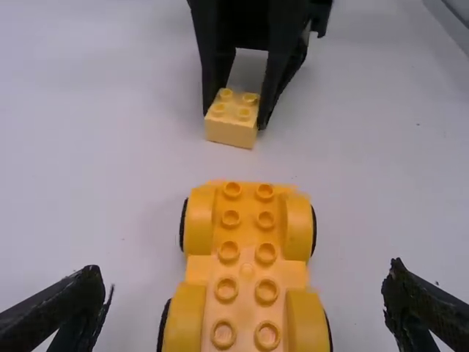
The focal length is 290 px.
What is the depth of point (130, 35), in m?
0.283
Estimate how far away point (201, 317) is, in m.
0.100
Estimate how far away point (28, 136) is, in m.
0.189
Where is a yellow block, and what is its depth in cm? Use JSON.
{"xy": [231, 115], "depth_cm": 18.2}
